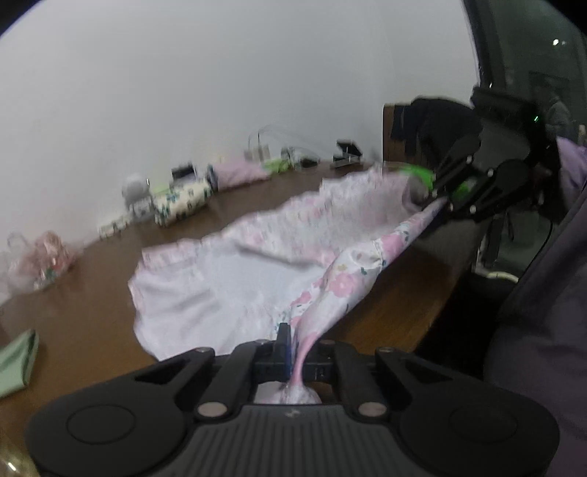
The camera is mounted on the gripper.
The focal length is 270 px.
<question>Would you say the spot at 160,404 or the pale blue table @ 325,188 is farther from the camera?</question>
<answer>I don't see any pale blue table in this image.</answer>
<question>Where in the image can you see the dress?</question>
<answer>238,272</answer>
